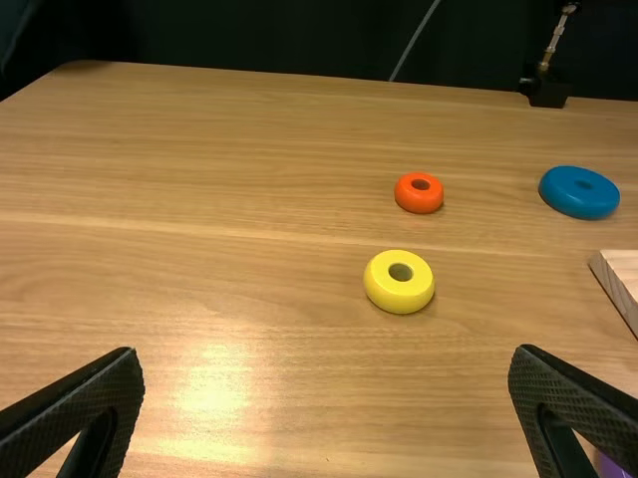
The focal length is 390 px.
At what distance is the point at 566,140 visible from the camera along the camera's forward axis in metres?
0.47

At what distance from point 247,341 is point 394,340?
92 millimetres

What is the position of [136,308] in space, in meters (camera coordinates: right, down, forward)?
(-0.122, 0.047, 0.254)

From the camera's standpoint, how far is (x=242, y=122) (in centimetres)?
45.2

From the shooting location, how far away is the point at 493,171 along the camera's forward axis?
0.40 metres

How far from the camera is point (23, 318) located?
24.4cm

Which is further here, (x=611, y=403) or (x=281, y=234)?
(x=281, y=234)

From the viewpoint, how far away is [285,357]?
234 mm

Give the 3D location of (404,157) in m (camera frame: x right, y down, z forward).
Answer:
(0.087, -0.084, 0.414)

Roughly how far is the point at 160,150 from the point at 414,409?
1.109 feet

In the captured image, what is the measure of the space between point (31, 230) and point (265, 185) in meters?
0.19

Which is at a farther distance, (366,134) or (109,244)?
(366,134)

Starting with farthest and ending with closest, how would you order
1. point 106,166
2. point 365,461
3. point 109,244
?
point 106,166, point 109,244, point 365,461

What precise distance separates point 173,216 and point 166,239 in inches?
1.11

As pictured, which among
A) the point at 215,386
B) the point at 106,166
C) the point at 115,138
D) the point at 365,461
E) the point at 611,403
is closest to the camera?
the point at 611,403

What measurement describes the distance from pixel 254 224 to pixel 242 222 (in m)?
0.01

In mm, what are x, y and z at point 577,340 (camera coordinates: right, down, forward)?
(168, 68, 254)

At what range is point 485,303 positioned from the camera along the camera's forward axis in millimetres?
273

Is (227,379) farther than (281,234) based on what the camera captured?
No

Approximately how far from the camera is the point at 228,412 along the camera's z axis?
0.681ft

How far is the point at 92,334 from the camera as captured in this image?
238mm

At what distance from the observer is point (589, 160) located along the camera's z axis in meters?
0.43

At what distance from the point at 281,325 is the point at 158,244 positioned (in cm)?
12.2
